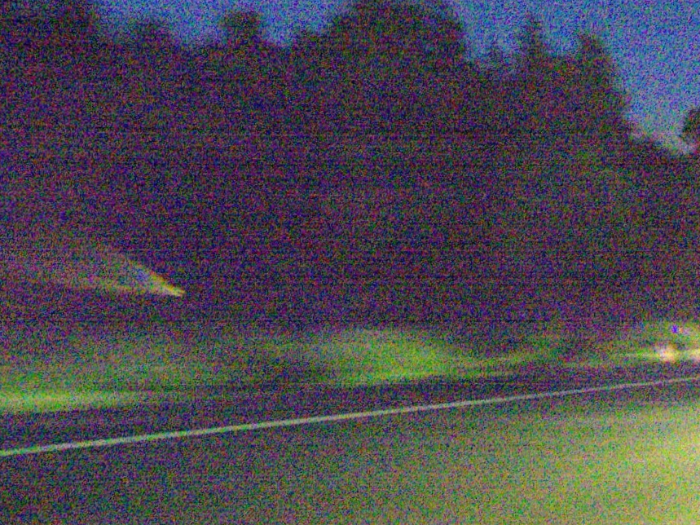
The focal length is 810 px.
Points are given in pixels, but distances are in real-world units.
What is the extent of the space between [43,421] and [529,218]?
1918 cm

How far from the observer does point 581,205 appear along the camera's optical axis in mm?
27634

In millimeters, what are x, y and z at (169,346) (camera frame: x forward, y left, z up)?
(14362, 3129, -1415)

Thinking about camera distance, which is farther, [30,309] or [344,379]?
[30,309]

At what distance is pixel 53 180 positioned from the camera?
1745 cm

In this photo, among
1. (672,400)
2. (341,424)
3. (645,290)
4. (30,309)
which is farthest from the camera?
(645,290)

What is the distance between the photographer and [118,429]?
9.51 metres

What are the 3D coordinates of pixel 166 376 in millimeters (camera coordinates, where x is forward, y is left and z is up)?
(13165, 2903, -1760)

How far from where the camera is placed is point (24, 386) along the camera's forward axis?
12232mm

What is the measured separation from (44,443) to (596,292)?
70.4 ft

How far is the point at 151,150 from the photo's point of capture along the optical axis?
63.1 ft

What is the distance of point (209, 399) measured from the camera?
485 inches

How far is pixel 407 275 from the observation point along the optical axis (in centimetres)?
2244

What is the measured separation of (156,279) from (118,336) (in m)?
4.07

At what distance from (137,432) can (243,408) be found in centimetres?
215

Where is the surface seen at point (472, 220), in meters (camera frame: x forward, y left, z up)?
(26.58, -4.08, 1.34)

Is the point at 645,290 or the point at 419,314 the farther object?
the point at 645,290

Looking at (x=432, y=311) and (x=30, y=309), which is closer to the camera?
(x=30, y=309)

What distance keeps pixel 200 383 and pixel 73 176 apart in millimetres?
6909

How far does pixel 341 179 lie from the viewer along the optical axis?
22.7m

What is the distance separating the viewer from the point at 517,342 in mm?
20373

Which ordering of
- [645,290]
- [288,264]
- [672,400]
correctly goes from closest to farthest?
[672,400], [288,264], [645,290]

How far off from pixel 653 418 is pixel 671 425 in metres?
0.46
